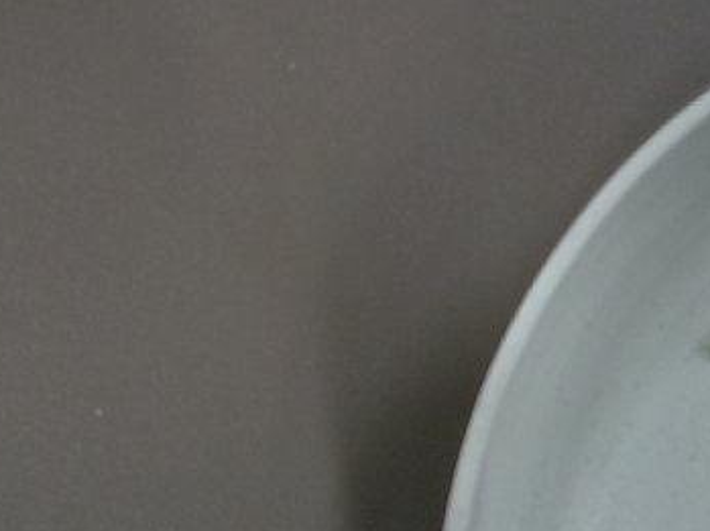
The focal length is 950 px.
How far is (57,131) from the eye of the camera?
0.16 metres

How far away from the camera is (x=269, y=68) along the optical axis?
16.6 centimetres

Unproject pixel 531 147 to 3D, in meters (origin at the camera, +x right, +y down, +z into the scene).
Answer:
(0.032, -0.021, 0.167)

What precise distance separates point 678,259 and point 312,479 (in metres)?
0.07

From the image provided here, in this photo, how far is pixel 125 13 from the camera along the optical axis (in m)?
0.17

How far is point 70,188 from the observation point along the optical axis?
16.4 cm

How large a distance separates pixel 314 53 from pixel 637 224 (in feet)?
0.21

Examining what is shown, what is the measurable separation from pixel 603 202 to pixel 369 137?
0.139ft

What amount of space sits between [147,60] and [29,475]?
7.2cm

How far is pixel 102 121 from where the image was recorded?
164 mm

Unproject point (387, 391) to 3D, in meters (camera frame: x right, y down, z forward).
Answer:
(0.006, 0.022, 0.164)

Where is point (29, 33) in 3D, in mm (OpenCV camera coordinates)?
(-55, -40, 164)

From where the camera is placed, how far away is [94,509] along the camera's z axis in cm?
16.2

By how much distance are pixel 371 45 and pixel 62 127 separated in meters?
0.06

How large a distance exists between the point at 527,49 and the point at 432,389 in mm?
63

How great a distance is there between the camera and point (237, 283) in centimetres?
16.4

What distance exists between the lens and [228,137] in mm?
165

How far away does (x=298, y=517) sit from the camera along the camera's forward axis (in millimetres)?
163
